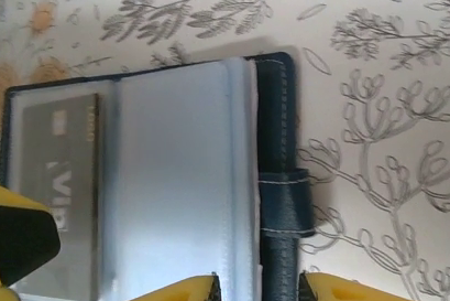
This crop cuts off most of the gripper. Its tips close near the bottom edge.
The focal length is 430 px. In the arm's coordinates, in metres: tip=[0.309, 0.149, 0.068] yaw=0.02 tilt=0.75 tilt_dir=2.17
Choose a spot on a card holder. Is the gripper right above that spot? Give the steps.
Card holder: pixel (285, 190)
Where the gripper would land: (334, 261)
Gap right in the image: about -0.012 m
Gap up in the image: about 0.023 m
Image right, in the arm's axes = (cos(yaw), sin(yaw)) = (cos(0.02), sin(0.02)) = (1.000, 0.020)
Image up, in the arm's axes = (-sin(yaw), cos(yaw)) = (-0.020, 1.000)
Move = gap right * image right + gap up * image up = -0.012 * (1.000, 0.020) + 0.023 * (-0.020, 1.000) = (-0.012, 0.023) m
Goal = tip + move = (0.309, 0.149) + (-0.012, 0.023) = (0.297, 0.172) m
Length of the move = sqrt((-0.012)^2 + 0.023^2) = 0.026 m
Lined up (within 0.02 m)? 0.026 >= 0.02, so no
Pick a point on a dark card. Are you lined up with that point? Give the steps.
Dark card: pixel (59, 151)
Where the gripper would land: (334, 261)
Gap right in the image: about -0.118 m
Gap up in the image: about 0.043 m
Image right, in the arm's axes = (cos(yaw), sin(yaw)) = (cos(0.02), sin(0.02)) = (1.000, 0.020)
Image up, in the arm's axes = (-sin(yaw), cos(yaw)) = (-0.020, 1.000)
Move = gap right * image right + gap up * image up = -0.118 * (1.000, 0.020) + 0.043 * (-0.020, 1.000) = (-0.119, 0.041) m
Goal = tip + move = (0.309, 0.149) + (-0.119, 0.041) = (0.190, 0.190) m
Length of the move = sqrt((-0.119)^2 + 0.041^2) = 0.126 m
Lined up (within 0.02 m)? 0.126 >= 0.02, so no
